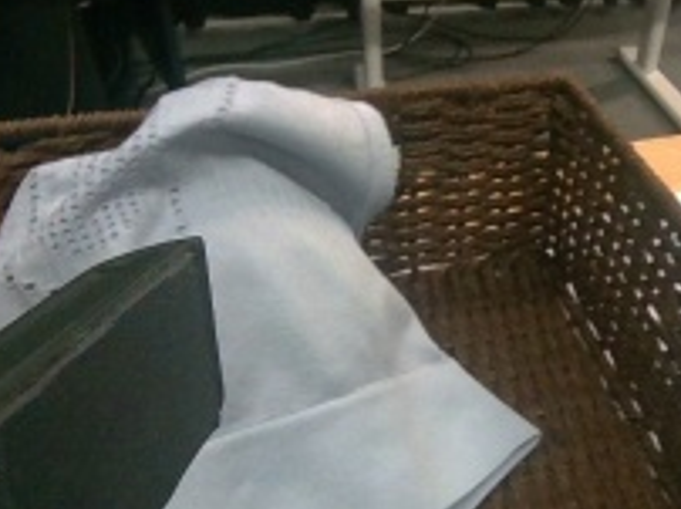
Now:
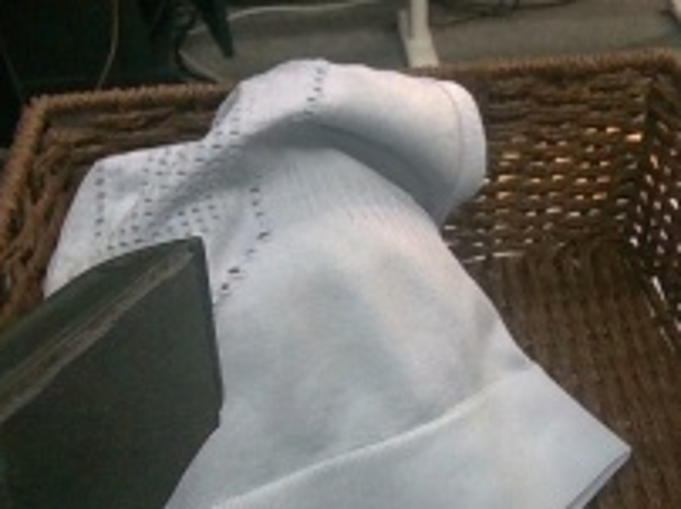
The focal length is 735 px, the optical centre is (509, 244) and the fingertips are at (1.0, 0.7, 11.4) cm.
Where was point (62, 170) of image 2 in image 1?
[3, 190]
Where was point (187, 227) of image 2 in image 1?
[110, 220]
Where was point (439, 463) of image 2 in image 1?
[349, 435]
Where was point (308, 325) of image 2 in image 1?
[223, 308]
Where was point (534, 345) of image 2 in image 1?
[454, 346]
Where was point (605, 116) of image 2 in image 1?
[511, 134]
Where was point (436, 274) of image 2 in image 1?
[347, 268]
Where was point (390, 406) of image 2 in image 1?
[301, 382]
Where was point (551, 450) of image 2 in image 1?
[463, 432]
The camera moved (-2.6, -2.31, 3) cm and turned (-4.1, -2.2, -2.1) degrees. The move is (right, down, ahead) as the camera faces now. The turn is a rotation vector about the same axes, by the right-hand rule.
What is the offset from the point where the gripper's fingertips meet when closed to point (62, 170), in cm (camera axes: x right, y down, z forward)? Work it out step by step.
In image 1: (3, 190)
Lens distortion: small
Corrected for the turn = (3, 190) rotated by (4.1, 2.2, 2.1) degrees = (43, 121)
Parallax in y = 121 - 170 = -49 px
Pixels from centre = 121 - 244 = -123 px
Depth = (focal length * move down - pixels from centre * move ahead) / parallax = (735 * (-2.31) - (-123) * 3) / (-49) = (-1697.85 - (-369)) / (-49) = -1328.85 / (-49) = 27.1 cm
Right of the camera = (x - centre x) * depth / focal length = (62 - 509) * 27.1 / 735 = -16.5 cm
Down from the camera = (y - centre y) * depth / focal length = (170 - 244) * 27.1 / 735 = -2.7 cm
From the fingertips = (right, down, depth) - fingertips = (-16.5, -2.7, 27.1) - (1.0, 0.7, 11.4) = (-17.5, -3.4, 15.7) cm
Between the fingers? no
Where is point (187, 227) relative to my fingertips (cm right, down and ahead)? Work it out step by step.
In image 1: (110, 220)
Lens distortion: small
Corrected for the turn = (110, 220) rotated by (4.1, 2.2, 2.1) degrees = (146, 154)
Parallax in y = 154 - 227 = -73 px
Pixels from centre = 154 - 244 = -90 px
Depth = (focal length * move down - pixels from centre * move ahead) / parallax = (735 * (-2.31) - (-90) * 3) / (-73) = (-1697.85 - (-270)) / (-73) = -1427.85 / (-73) = 19.6 cm
Right of the camera = (x - centre x) * depth / focal length = (187 - 509) * 19.6 / 735 = -8.6 cm
Down from the camera = (y - centre y) * depth / focal length = (227 - 244) * 19.6 / 735 = -0.5 cm
From the fingertips = (right, down, depth) - fingertips = (-8.6, -0.5, 19.6) - (1.0, 0.7, 11.4) = (-9.6, -1.2, 8.2) cm
Between the fingers? no
